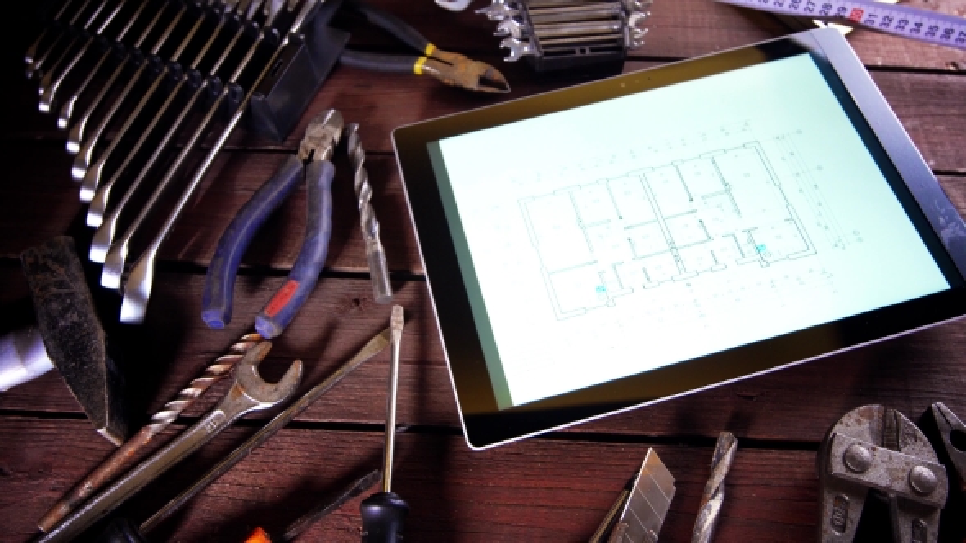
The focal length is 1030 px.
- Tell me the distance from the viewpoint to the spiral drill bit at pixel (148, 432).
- Approximately 64.0 centimetres
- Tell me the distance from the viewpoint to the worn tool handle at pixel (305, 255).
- Approximately 66.9 centimetres
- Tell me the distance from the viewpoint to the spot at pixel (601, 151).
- Approximately 66.0 centimetres
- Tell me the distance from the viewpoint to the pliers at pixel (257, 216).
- Approximately 68.2 centimetres
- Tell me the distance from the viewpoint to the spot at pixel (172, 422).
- Approximately 65.4 centimetres
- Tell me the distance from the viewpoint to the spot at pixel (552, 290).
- Approximately 62.2 centimetres
